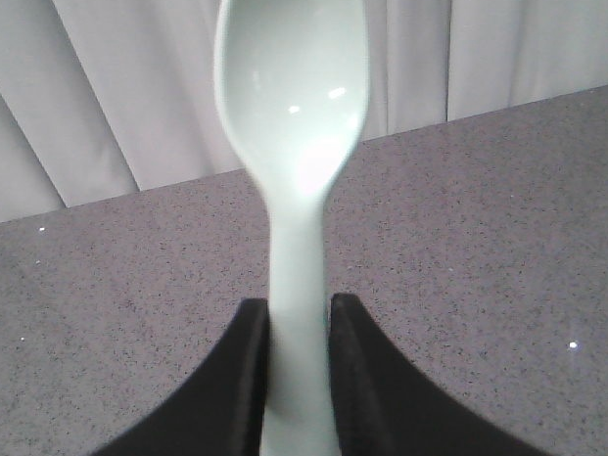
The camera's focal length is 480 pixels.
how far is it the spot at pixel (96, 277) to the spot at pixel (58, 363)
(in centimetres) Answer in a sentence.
Taking depth into account, the spot at pixel (96, 277) and the spot at pixel (58, 363) are 12.5 cm apart.
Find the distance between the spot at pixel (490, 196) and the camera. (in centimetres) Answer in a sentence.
The distance between the lens and the spot at pixel (490, 196) is 61.8 cm.
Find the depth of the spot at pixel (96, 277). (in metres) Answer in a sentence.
From the lens, the spot at pixel (96, 277) is about 0.628 m away.
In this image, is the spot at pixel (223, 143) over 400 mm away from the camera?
Yes.
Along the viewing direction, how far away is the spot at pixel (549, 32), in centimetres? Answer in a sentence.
Seen from the camera, the spot at pixel (549, 32) lies at a depth of 71.1 cm.
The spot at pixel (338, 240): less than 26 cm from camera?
No.
